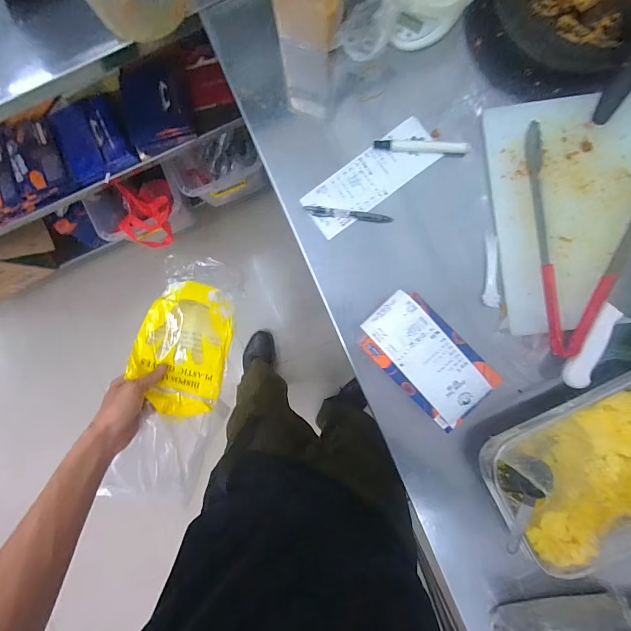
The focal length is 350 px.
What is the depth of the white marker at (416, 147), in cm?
53.1
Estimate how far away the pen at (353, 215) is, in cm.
53.9
